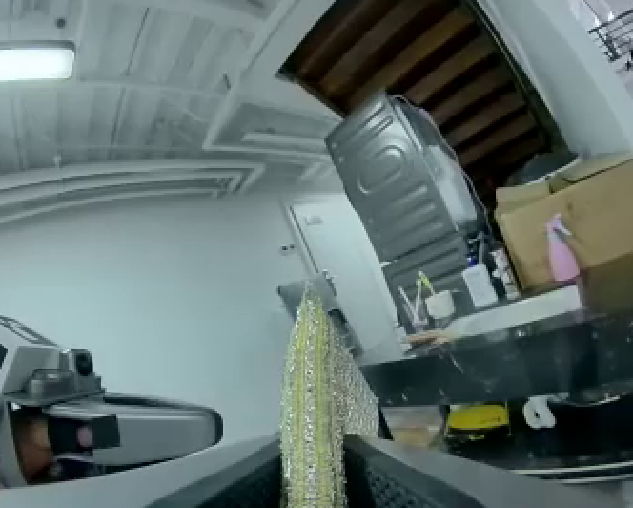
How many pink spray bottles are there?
There is one pink spray bottle.
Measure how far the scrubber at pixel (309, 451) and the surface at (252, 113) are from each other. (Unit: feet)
Roughly 9 ft.
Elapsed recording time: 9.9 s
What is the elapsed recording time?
The elapsed recording time is 9.9 s.
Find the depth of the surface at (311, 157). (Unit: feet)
Roughly 10 ft.
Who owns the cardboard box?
Can't tell from the photo.
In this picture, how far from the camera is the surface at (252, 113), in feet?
Roughly 8 ft.
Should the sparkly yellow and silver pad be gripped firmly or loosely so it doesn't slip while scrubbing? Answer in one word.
Firmly
